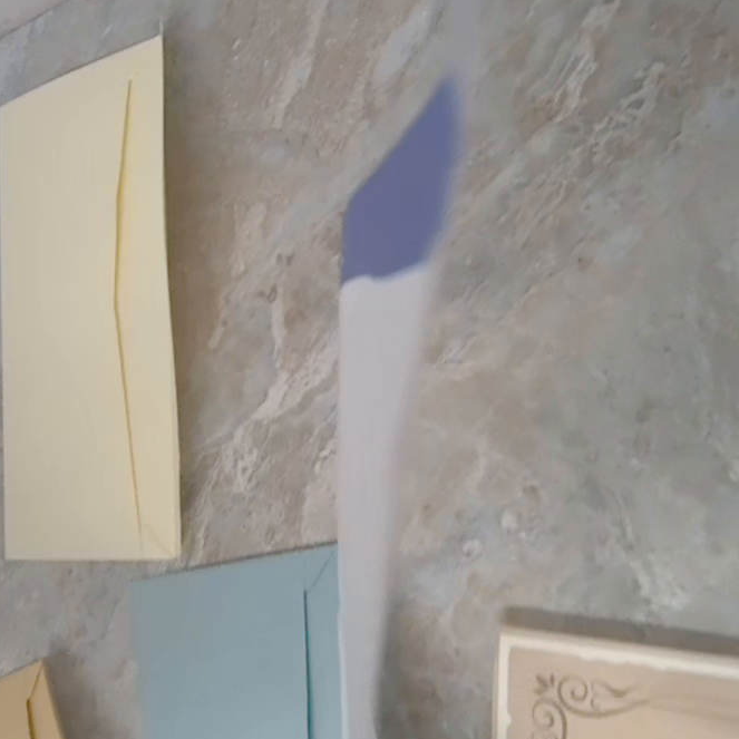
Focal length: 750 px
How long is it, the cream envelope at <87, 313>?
roughly 223 millimeters

